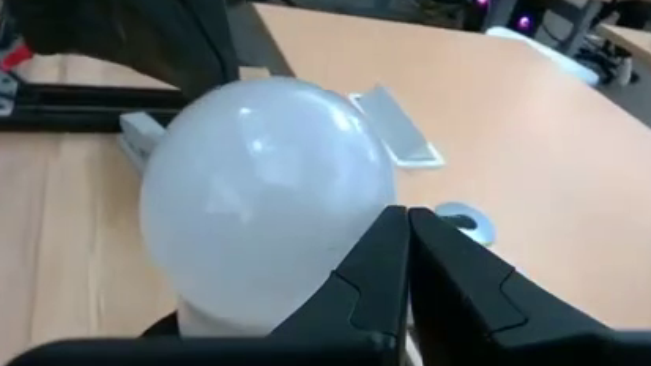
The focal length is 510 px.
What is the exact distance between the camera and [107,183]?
0.517 metres

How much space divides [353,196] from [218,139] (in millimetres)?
32

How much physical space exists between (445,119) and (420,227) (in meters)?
0.729

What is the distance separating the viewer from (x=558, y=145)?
81.2cm

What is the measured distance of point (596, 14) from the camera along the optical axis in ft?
8.899

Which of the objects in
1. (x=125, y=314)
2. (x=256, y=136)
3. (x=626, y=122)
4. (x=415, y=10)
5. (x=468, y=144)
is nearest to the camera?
(x=256, y=136)

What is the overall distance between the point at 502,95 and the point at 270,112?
0.900 meters

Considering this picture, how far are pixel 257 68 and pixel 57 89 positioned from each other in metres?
0.284

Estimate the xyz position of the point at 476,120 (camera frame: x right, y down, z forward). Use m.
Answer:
(0.249, -0.102, 0.816)

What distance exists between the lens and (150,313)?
0.414 m

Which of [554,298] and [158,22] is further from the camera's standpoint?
[158,22]

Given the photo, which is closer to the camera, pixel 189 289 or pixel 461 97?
pixel 189 289

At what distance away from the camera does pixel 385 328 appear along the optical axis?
6.1 cm

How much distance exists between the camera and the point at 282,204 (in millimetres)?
111

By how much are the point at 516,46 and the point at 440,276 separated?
4.213ft

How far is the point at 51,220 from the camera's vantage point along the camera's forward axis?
18.33 inches

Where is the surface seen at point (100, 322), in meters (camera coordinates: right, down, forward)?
(-0.164, 0.102, 0.400)

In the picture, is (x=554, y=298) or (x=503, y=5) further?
(x=503, y=5)

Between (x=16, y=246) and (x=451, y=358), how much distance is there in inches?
17.58

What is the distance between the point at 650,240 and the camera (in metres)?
0.648

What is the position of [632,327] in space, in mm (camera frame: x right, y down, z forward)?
(317, 149, 511)

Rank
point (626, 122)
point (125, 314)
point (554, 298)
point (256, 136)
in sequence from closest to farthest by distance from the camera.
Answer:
point (554, 298), point (256, 136), point (125, 314), point (626, 122)

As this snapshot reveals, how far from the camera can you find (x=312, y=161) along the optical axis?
114 millimetres
